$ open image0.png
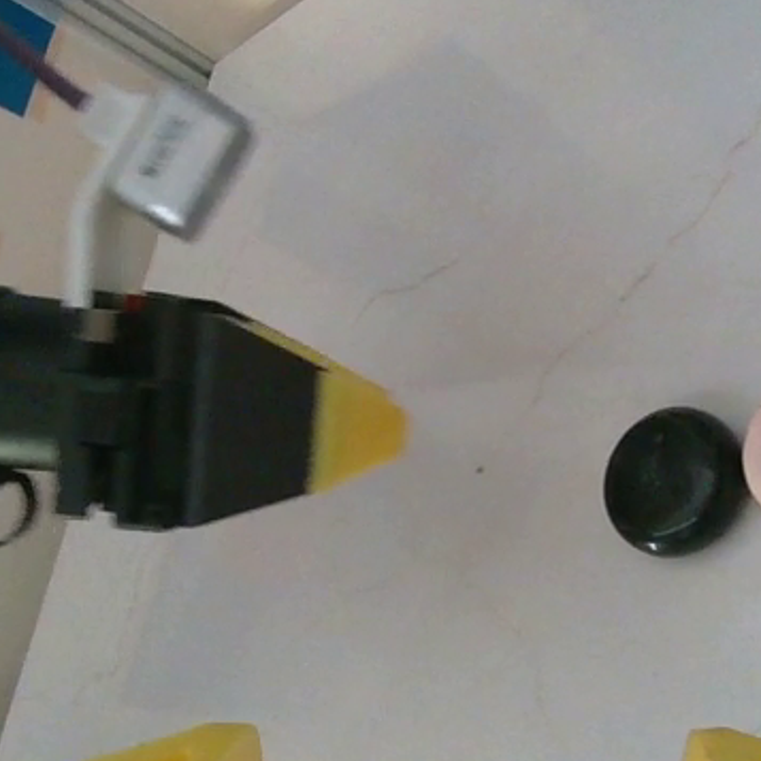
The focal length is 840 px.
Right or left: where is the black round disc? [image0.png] right
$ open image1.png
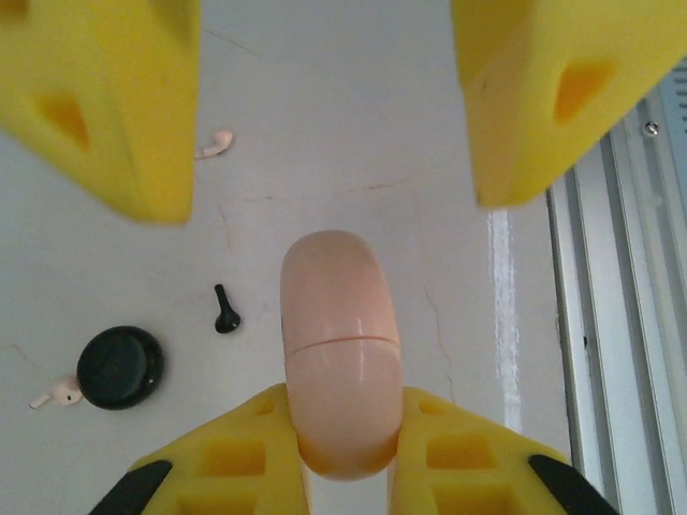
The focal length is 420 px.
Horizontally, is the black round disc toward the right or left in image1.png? left
